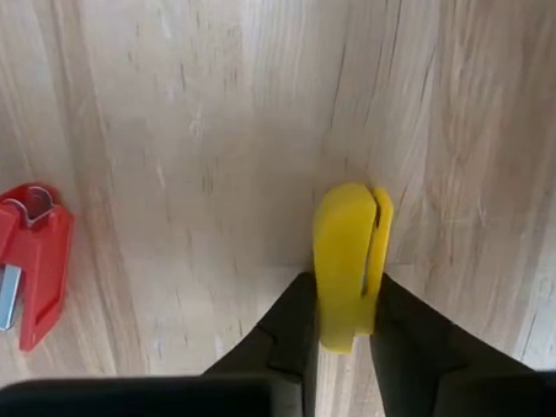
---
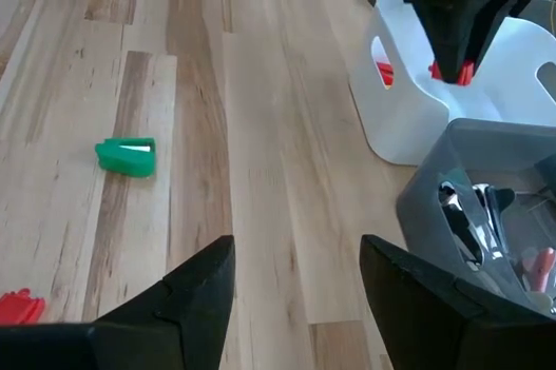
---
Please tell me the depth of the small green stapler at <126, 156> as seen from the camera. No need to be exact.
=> ~232 millimetres
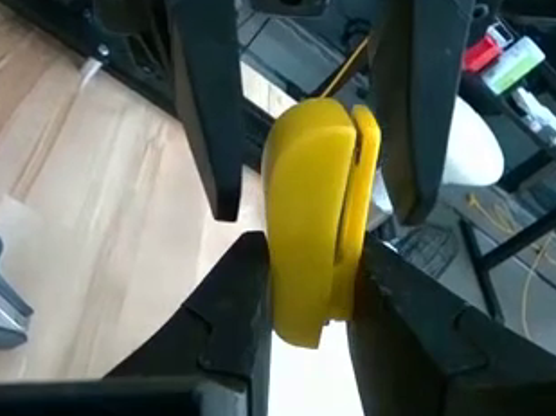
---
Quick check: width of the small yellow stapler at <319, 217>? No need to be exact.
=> ~16 millimetres
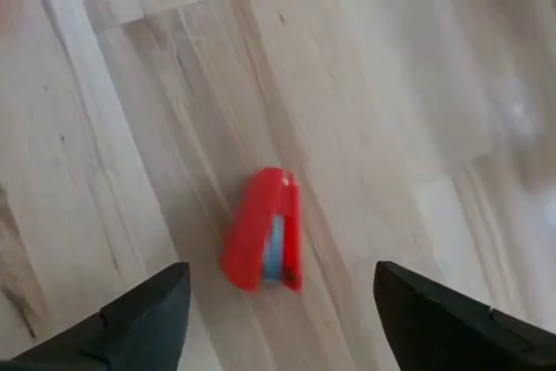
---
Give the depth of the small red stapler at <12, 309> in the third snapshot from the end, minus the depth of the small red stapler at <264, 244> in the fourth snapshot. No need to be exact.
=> 52 millimetres
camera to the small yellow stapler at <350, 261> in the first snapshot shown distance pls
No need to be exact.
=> ~92 millimetres
